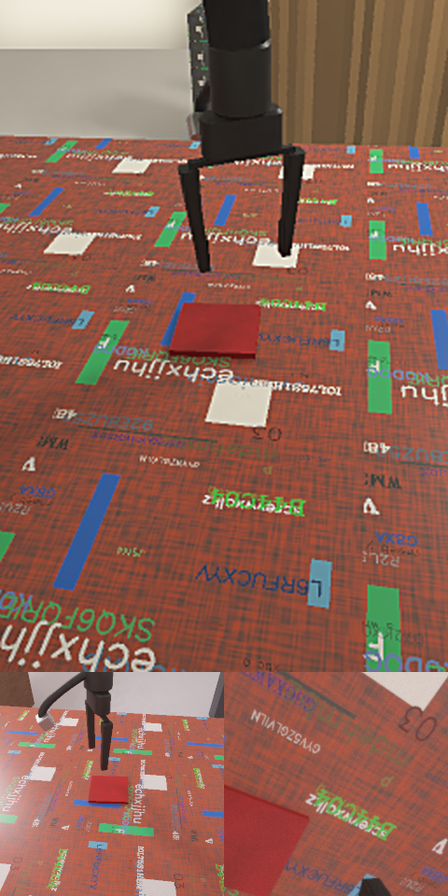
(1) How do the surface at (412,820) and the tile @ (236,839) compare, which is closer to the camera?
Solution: the tile @ (236,839)
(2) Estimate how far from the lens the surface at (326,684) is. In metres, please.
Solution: 0.167 meters
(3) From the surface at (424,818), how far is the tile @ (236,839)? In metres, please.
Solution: 0.155 meters
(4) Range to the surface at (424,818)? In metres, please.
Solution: 0.220 meters
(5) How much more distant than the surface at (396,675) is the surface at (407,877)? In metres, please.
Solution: 0.061 meters
